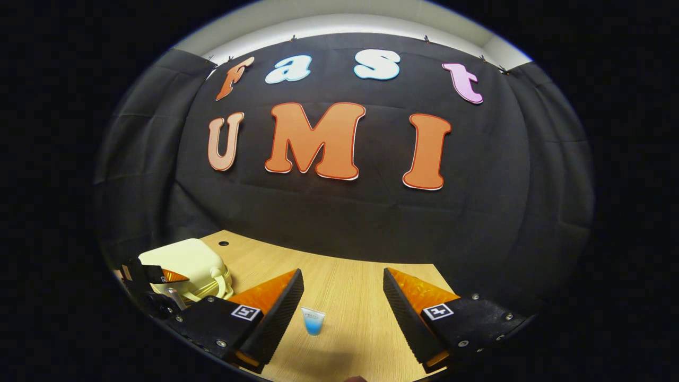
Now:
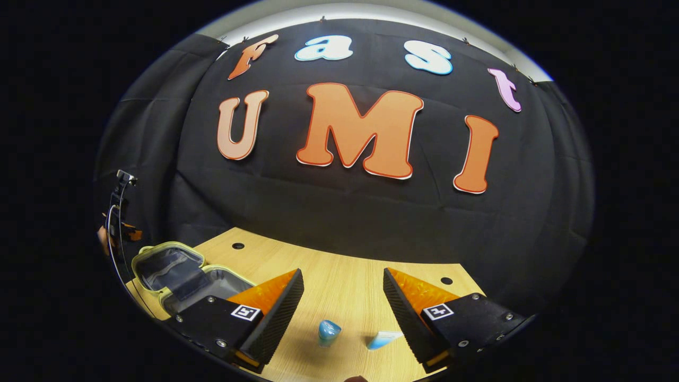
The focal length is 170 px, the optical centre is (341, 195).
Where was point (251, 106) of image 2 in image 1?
[232, 125]
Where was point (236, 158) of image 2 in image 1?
[222, 169]
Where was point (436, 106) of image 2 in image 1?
[380, 110]
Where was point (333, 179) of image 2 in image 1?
[294, 183]
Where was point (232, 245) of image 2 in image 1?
[219, 243]
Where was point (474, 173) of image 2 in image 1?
[425, 170]
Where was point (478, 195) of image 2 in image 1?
[434, 191]
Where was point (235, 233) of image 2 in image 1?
[223, 234]
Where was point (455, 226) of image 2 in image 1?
[414, 223]
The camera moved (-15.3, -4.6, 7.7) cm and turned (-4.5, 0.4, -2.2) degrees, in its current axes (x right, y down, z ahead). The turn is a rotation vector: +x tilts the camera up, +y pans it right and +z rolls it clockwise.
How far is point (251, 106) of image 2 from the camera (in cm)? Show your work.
Match in image 1: (232, 125)
Lens distortion: too large to triangulate
Depth ≈ 50.6 cm
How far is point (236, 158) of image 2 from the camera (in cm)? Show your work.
Match in image 1: (222, 169)
Lens distortion: too large to triangulate
Depth ≈ 56.6 cm
